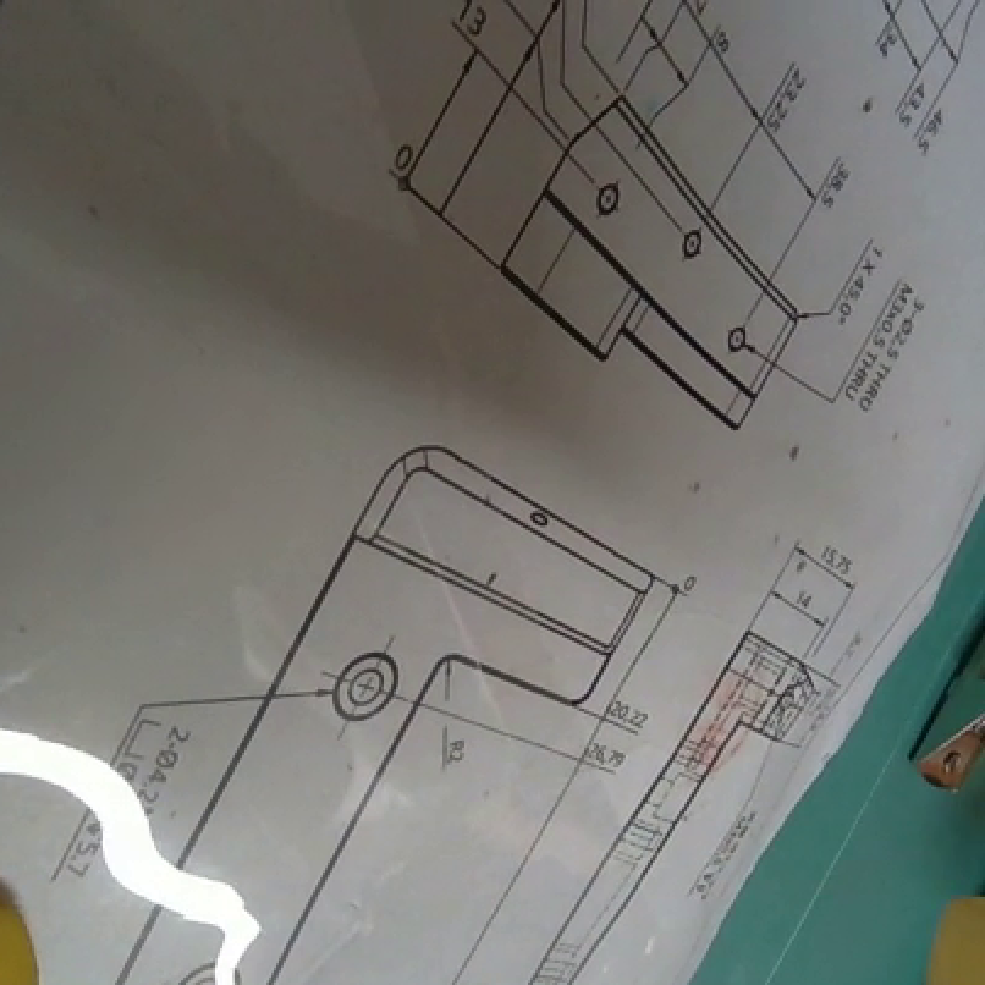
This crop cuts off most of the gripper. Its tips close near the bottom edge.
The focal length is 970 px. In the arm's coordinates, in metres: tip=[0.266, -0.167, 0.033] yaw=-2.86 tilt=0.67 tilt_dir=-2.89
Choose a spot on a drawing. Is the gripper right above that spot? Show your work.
Drawing: pixel (416, 636)
Where the gripper would land: (339, 815)
Error right in the image: about 0.012 m
Error up in the image: about 0.019 m
Image right, in the arm's axes = (cos(yaw), sin(yaw)) = (cos(-2.86), sin(-2.86)) = (-0.961, -0.278)
Image up, in the arm's axes = (-sin(yaw), cos(yaw)) = (0.278, -0.961)
Move = error right * image right + error up * image up = 0.012 * (-0.961, -0.278) + 0.019 * (0.278, -0.961) = (-0.006, -0.022) m
New position = tip + move = (0.266, -0.167) + (-0.006, -0.022) = (0.260, -0.189) m
Length of the move = sqrt((-0.006)^2 + (-0.022)^2) = 0.023 m
Lined up (within 0.02 m)? 0.023 >= 0.02, so no
